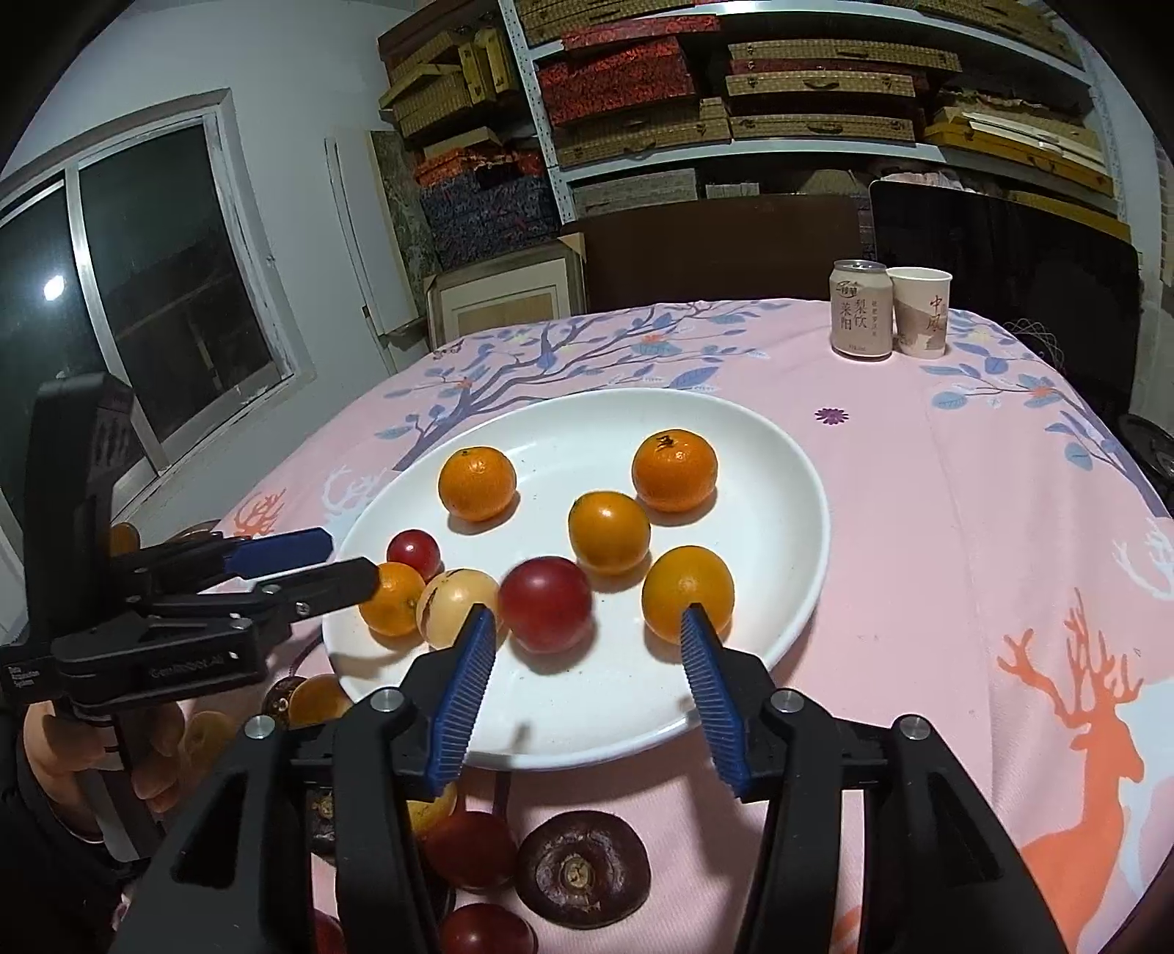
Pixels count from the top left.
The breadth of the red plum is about 3.7 cm.
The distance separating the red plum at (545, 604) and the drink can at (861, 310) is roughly 38.0 cm.
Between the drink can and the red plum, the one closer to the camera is the red plum.
